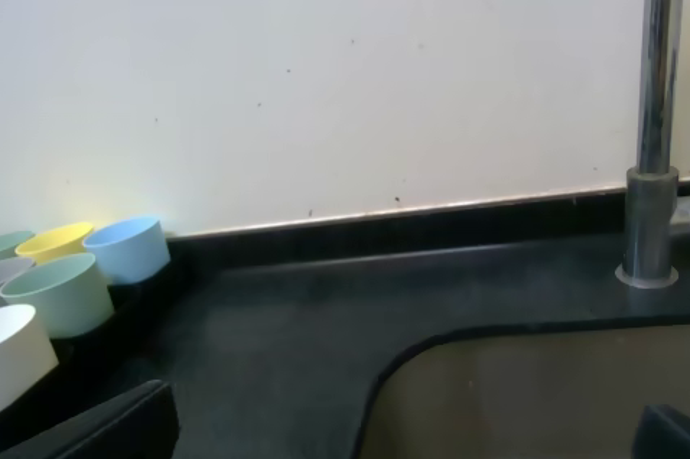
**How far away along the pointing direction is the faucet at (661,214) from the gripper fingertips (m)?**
0.263 m

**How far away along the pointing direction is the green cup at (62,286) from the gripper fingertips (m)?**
0.262 m

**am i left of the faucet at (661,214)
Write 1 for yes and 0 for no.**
1

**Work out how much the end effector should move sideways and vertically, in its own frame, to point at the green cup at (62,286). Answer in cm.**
left by 29.6 cm and down by 13.8 cm

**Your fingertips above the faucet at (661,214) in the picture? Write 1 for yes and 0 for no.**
0

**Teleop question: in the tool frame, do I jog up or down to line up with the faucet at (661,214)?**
down

